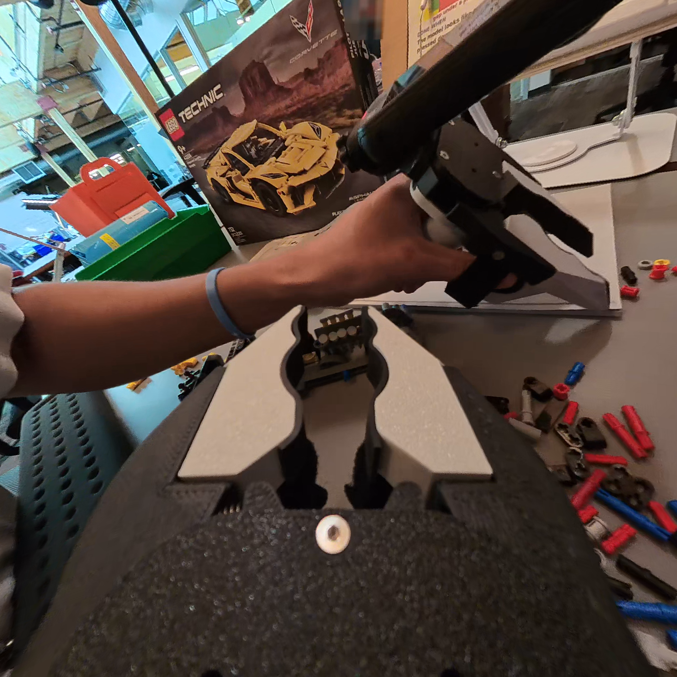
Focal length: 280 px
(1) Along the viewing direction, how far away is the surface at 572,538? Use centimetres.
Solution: 5.2 cm
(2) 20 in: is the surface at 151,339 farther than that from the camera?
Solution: no
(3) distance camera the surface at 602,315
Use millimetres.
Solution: 197 mm
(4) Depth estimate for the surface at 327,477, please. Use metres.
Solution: 0.193 m
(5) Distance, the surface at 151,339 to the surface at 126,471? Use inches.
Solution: 7.7 in
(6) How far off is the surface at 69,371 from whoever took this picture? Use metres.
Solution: 0.235 m
